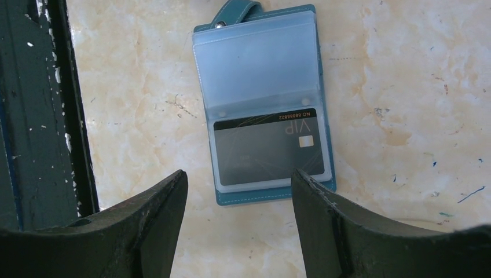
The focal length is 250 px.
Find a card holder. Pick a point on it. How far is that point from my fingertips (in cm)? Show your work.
Where the fingertips would meet: pixel (239, 175), depth: about 14.9 cm
Card holder: pixel (256, 46), depth: about 19.6 cm
Ahead = object depth - fingertip depth = 19.6 - 14.9 = 4.7 cm
Right of the fingertips: about 1.3 cm
Down from the fingertips: about -9.5 cm
Distance = sqrt(ahead^2 + right^2 + down^2) = sqrt(4.7^2 + 1.3^2 + (-9.5)^2) = 10.7 cm
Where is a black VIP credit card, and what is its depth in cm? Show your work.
Pixel: (268, 144)
Opposite edges: (216, 155), (320, 140)
Size in the image = sqrt((320 - 216)^2 + (155 - 140)^2) = 105 px
Physical size: about 8.5 cm
Distance = focal length * physical size / size in the image = 250 * 8.5 / 105 = 20.2 cm
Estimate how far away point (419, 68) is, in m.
0.20
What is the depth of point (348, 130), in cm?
21.3
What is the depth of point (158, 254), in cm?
9.8
